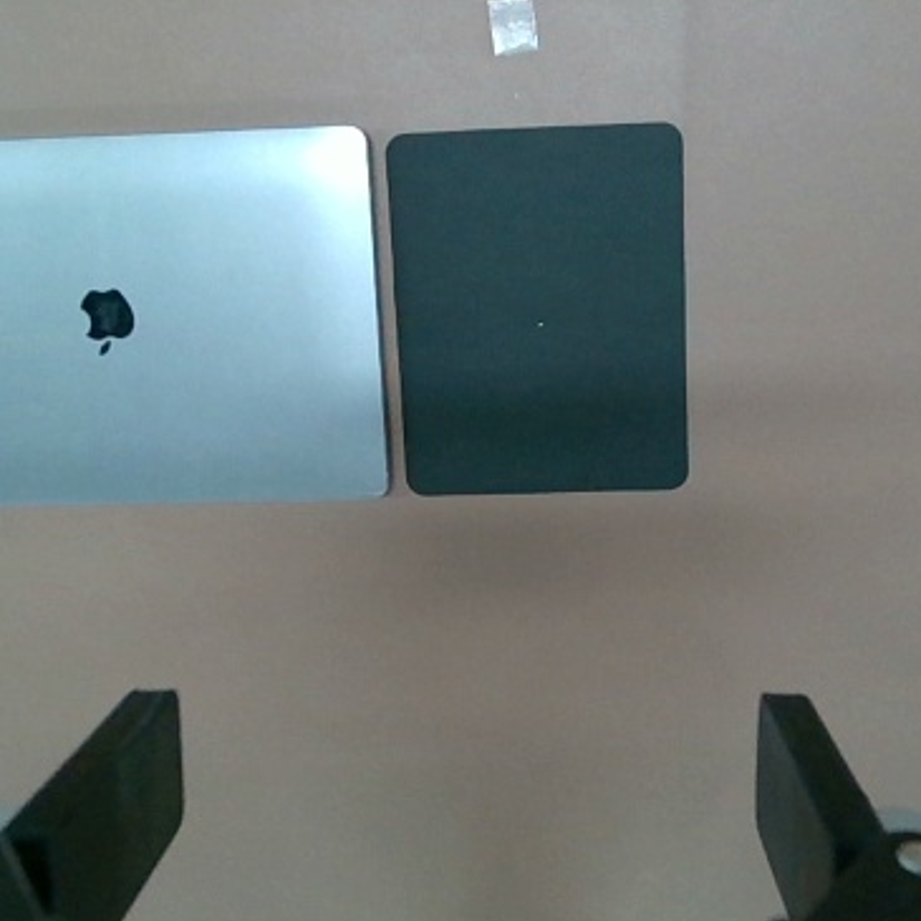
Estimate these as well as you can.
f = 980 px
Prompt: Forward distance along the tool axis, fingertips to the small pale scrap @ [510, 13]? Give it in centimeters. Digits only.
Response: 37.8

